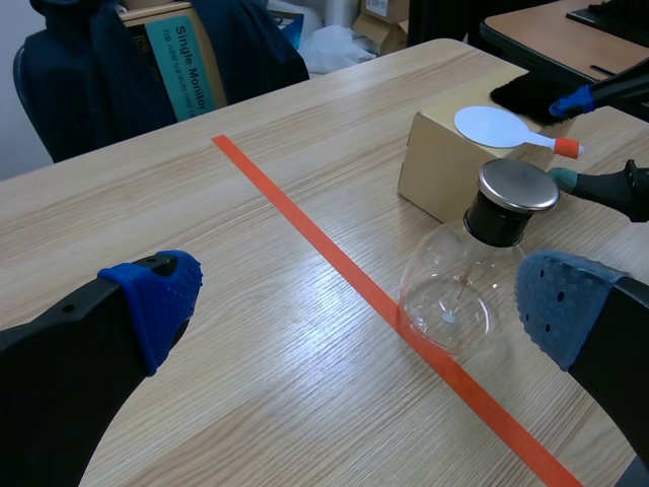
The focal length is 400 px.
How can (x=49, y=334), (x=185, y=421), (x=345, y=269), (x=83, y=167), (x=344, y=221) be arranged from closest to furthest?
(x=49, y=334) < (x=185, y=421) < (x=345, y=269) < (x=344, y=221) < (x=83, y=167)

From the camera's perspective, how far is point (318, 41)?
220.1cm

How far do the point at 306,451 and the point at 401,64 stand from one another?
2.051ft

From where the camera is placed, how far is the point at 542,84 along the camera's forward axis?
395 mm

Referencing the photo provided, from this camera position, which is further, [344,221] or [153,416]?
[344,221]

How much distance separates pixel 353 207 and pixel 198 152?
217 mm

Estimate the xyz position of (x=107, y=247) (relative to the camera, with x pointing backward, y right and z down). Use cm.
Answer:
(-40.1, -22.3, -0.5)

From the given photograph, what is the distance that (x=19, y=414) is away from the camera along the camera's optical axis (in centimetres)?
6.1

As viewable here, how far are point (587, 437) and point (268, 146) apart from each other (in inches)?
17.46

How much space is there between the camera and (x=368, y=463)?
278 millimetres

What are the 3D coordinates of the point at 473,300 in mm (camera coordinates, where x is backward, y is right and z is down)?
(-366, 134, 45)

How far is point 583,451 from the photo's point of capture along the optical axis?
0.285 m

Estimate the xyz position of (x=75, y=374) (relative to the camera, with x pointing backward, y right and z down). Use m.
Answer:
(-0.072, -0.046, 0.022)

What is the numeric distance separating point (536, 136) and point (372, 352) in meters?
0.245

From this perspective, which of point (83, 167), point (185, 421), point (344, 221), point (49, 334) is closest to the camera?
point (49, 334)

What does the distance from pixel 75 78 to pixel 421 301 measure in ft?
1.726

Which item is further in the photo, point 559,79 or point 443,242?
point 559,79

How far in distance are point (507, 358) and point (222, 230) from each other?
296 millimetres

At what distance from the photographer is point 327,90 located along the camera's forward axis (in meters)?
0.612

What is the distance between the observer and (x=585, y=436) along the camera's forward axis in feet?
0.959

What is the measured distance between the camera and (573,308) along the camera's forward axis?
3.52 inches

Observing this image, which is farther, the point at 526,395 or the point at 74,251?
the point at 74,251

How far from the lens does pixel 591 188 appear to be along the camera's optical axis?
13.28 inches
